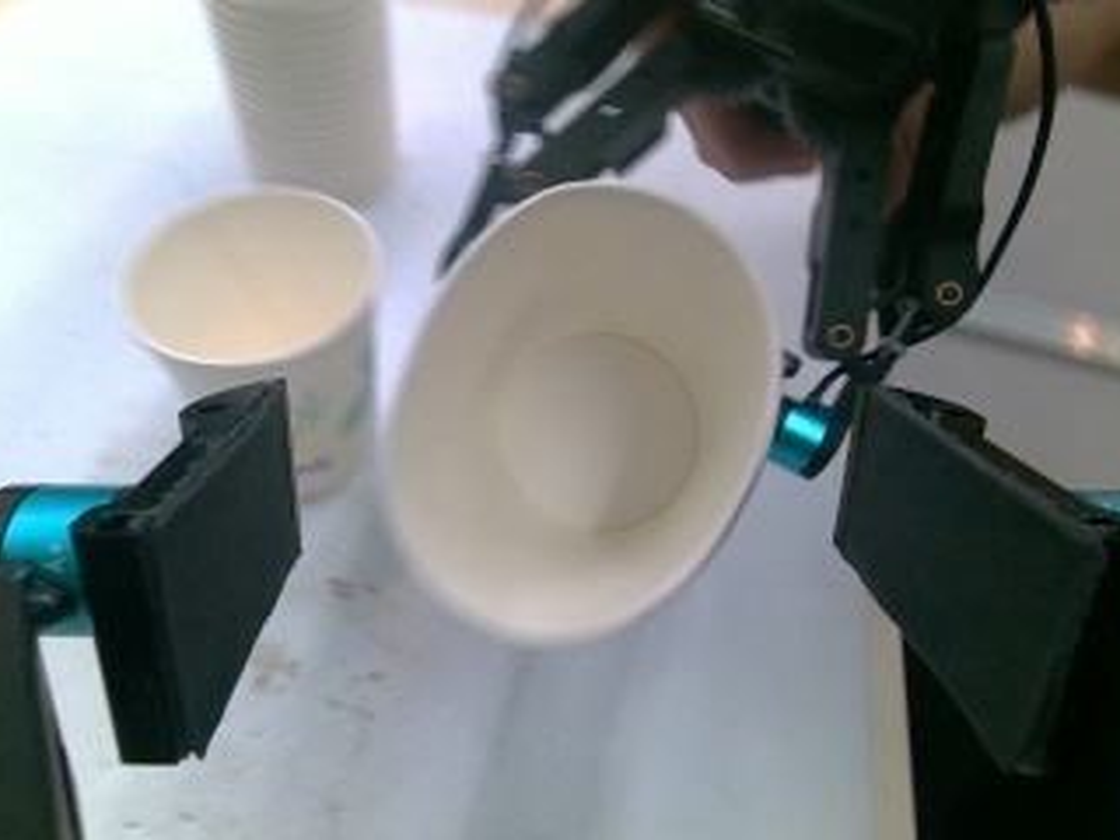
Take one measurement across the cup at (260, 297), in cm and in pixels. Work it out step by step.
True size ≈ 7.7 cm
Opposite edges: (170, 224), (373, 390)
Size in the image = √((373 - 170)² + (390 - 224)²) = 262 px
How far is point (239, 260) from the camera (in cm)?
24.3
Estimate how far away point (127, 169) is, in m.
0.37
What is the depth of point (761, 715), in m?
0.22
